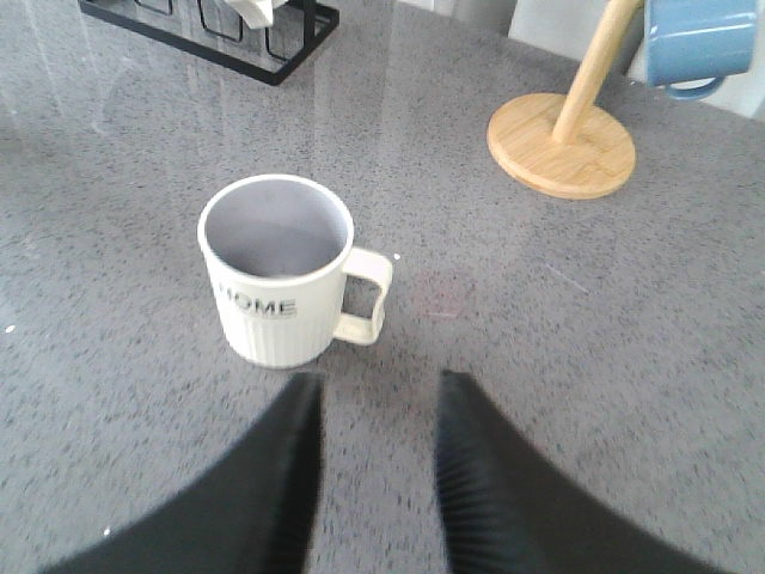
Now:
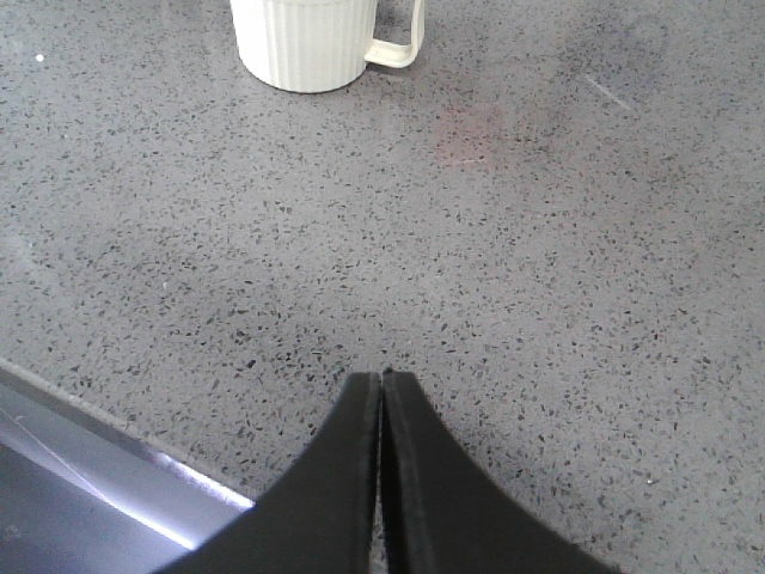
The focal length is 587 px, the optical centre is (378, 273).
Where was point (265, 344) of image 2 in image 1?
out of view
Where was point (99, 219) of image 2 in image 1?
[93, 520]
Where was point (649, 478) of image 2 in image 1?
out of view
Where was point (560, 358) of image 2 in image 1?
out of view
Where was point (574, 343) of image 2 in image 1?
out of view
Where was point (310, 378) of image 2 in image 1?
out of view
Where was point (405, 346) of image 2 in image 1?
out of view
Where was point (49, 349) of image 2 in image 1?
out of view
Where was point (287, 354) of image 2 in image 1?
out of view
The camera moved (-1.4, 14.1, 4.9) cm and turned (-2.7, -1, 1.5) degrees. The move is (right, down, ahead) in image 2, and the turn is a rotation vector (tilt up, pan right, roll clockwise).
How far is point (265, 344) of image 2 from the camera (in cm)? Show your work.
In image 1: out of view, so can't triangulate
Depth ≈ 23.8 cm
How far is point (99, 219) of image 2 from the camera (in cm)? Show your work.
In image 1: (93, 520)
Lens distortion: small
With the camera's turn undone = (93, 520) rotated by (2.7, 1, -1.5) degrees = (117, 493)
Disparity in y = 493 - 219 = 274 px
Pixels from centre = 493 - 273 = 220 px
Depth = (focal length × move down - pixels from centre × move ahead) / disparity = (587 × 14.1 - 220 × 4.9) / 274 = (8276.7 - 1078) / 274 = 7198.7 / 274 = 26.3 cm
